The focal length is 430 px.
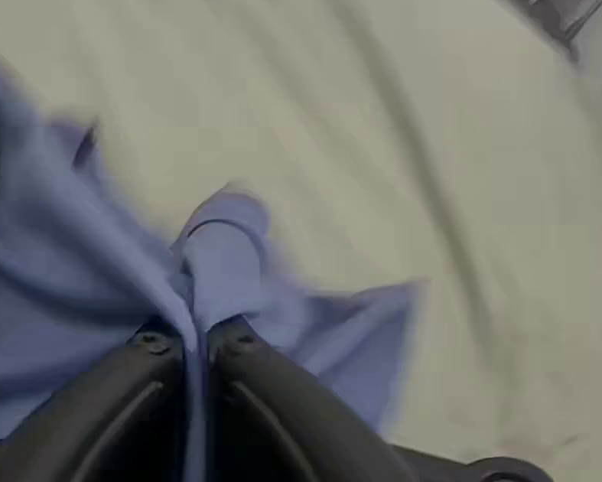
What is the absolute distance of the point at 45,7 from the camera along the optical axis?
233mm

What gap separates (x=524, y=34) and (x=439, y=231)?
0.687 m

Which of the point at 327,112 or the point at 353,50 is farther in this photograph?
the point at 353,50

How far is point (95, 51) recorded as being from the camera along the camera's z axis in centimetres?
24.1

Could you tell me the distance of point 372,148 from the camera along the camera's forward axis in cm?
33.3

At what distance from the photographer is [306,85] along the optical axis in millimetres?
328

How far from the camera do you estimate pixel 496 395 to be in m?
0.297

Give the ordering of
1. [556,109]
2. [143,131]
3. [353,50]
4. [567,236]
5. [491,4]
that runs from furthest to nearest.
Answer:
[491,4] → [556,109] → [567,236] → [353,50] → [143,131]

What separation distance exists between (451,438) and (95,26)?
36.7 cm

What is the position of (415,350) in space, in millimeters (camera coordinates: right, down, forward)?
(74, 72, 275)

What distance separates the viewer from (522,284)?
14.37 inches

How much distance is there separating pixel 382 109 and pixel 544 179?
0.836 feet

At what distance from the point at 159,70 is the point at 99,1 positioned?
0.266 feet

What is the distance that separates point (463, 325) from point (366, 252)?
0.313 ft

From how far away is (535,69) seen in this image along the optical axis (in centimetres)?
67.6

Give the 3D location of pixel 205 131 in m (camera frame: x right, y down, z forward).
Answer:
(-0.059, -0.068, 0.260)

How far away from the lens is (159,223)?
0.222m

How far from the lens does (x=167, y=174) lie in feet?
0.773

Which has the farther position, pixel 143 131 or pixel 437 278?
pixel 437 278

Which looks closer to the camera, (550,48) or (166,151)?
(166,151)

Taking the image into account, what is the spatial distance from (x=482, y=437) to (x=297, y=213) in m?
0.204

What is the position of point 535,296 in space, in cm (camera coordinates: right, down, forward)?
(21.4, 6.0, 36.9)

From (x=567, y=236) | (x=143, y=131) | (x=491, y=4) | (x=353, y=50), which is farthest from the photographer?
(x=491, y=4)
